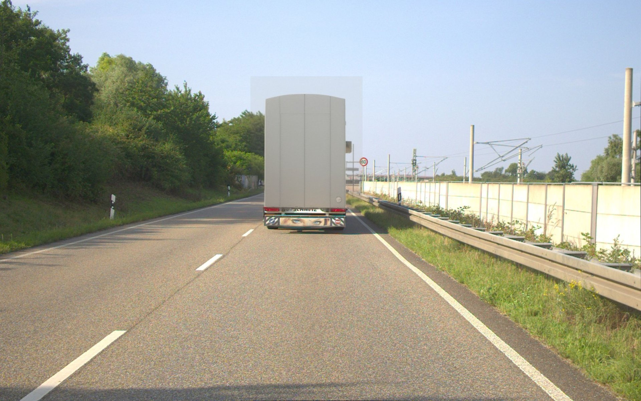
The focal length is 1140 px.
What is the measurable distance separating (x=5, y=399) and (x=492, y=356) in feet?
14.3

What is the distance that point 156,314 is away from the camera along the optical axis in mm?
13152

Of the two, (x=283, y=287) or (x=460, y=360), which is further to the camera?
(x=283, y=287)

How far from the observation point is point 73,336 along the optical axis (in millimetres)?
11250

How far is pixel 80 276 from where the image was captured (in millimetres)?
17846

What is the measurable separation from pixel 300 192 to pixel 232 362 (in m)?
22.1

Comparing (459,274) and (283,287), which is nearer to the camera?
(283,287)

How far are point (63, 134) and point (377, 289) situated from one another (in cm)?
3247

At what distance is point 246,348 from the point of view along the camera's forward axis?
423 inches

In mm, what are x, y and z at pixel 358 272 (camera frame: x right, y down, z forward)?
(676, 1289, 19408)

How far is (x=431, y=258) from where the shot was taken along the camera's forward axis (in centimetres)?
2327

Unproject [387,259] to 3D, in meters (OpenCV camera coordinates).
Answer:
(1.40, 1.26, 23.03)

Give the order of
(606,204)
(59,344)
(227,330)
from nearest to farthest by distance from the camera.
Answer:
(59,344) < (227,330) < (606,204)

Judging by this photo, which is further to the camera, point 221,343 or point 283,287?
point 283,287

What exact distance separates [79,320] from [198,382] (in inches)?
159

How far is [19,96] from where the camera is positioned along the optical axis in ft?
149

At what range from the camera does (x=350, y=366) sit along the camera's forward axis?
9681 millimetres

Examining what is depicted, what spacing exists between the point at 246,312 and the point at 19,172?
2963cm

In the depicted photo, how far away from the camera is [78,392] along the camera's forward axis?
8319 mm

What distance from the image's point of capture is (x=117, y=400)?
814 cm

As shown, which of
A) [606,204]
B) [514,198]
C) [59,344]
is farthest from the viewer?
[514,198]

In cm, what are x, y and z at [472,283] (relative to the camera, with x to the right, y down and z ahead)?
(227, 127, 1685)

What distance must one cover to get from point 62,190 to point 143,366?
36613 millimetres
